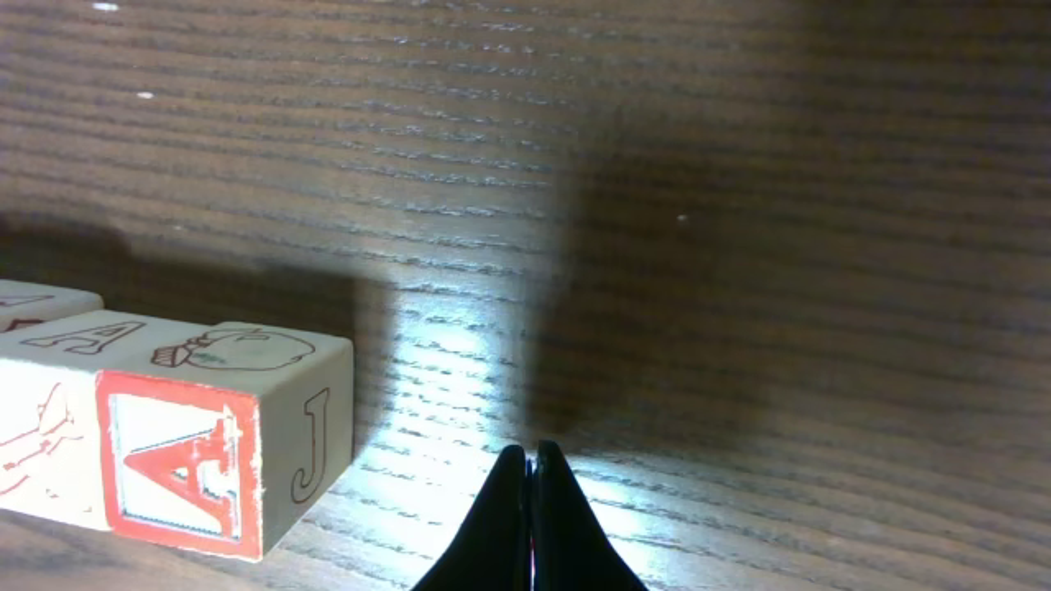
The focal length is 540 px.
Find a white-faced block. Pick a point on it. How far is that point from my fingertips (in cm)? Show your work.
Where the fingertips would meet: pixel (519, 488), depth ≈ 9.5 cm
White-faced block: pixel (227, 407), depth ≈ 8.1 cm
Ahead = object depth − fingertip depth = 8.1 − 9.5 = -1.4 cm
Right of the fingertips ≈ -4.4 cm
Down from the fingertips ≈ -1.7 cm
Straight-line distance = √(ahead² + right² + down²) = √((-1.4)² + (-4.4)² + (-1.7)²) = 4.9 cm
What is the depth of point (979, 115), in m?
0.080
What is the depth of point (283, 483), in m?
0.088
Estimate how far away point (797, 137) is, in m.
0.085
